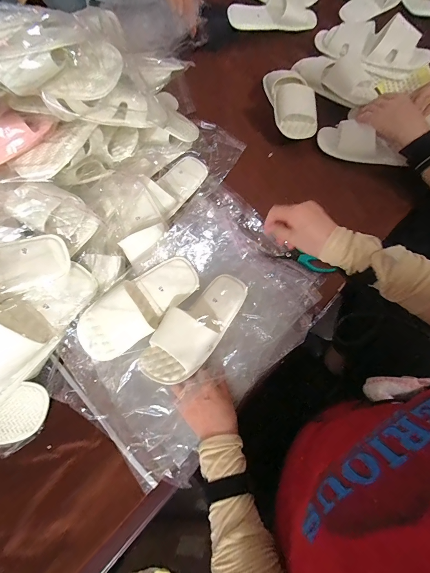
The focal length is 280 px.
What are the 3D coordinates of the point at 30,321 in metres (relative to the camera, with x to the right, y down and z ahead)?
(-0.305, 0.059, 0.469)

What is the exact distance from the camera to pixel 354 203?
639 mm

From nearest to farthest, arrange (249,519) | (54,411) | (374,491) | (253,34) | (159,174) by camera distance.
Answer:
1. (374,491)
2. (249,519)
3. (54,411)
4. (159,174)
5. (253,34)

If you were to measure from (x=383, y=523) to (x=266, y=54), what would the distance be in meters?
1.03

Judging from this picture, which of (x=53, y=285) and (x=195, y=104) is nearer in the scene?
(x=53, y=285)

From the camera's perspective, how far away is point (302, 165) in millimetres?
661

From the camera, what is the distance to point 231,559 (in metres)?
0.31

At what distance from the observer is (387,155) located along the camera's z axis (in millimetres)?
622

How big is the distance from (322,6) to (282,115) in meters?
0.55

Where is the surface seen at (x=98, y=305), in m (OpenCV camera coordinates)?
(-0.197, 0.033, 0.477)

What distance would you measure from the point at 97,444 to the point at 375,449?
1.349 ft

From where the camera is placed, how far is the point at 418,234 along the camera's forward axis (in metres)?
0.75

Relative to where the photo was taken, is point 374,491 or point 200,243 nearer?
point 374,491

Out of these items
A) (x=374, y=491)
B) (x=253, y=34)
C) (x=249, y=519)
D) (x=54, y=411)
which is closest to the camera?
(x=374, y=491)

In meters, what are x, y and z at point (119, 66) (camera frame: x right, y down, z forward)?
(-0.147, -0.337, 0.433)

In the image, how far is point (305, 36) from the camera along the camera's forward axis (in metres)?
0.82

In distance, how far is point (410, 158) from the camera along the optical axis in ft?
1.99

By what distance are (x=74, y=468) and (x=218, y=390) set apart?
26.4 centimetres

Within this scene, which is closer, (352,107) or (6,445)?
(6,445)

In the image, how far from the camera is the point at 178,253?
0.54 meters

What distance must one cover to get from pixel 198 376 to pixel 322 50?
0.92m

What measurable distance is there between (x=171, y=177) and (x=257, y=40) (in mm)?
549

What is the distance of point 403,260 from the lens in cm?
35.1
